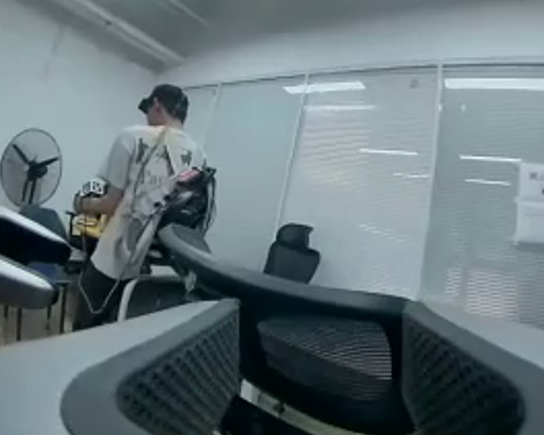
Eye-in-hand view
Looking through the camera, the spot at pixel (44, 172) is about 3.02 m away.
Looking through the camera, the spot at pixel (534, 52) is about 1.43 m away.
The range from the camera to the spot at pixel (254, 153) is 2.83 m.
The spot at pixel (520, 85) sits 1.50 m from the camera.
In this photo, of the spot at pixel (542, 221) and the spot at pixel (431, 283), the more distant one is the spot at pixel (431, 283).
